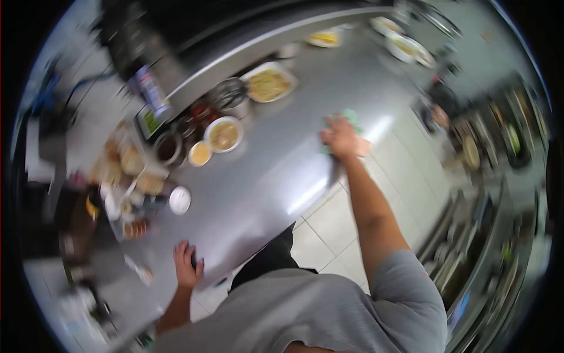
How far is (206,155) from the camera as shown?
49.2cm

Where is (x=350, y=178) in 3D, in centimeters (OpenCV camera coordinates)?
(16.6, -0.6, 43.1)

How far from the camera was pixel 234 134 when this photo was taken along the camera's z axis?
19.27 inches

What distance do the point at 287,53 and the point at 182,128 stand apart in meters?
0.486

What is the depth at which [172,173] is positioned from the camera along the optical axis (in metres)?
0.502

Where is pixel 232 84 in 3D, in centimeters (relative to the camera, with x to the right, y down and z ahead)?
(-16.3, -30.3, 48.9)

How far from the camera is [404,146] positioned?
58.26 inches

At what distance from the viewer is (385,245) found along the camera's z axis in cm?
24.9

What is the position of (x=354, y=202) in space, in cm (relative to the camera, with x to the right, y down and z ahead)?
(16.3, 5.1, 39.4)

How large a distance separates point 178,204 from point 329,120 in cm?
54.0

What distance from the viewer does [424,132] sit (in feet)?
4.711

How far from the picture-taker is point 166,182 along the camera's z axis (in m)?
0.501

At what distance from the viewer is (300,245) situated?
1.306m

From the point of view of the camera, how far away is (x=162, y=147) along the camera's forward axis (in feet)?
1.462
